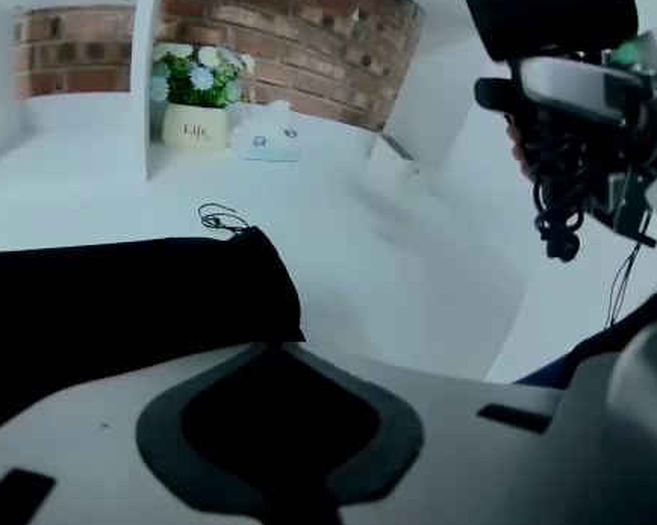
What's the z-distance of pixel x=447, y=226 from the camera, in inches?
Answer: 20.8in.
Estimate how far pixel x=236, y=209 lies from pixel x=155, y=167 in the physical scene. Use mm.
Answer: roughly 144mm
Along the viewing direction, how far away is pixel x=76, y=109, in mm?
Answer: Approximately 190mm.
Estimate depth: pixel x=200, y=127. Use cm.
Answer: 29.7cm, roughly.
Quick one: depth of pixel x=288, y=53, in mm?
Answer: It's 422mm away.
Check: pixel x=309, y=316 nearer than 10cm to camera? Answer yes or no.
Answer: No.
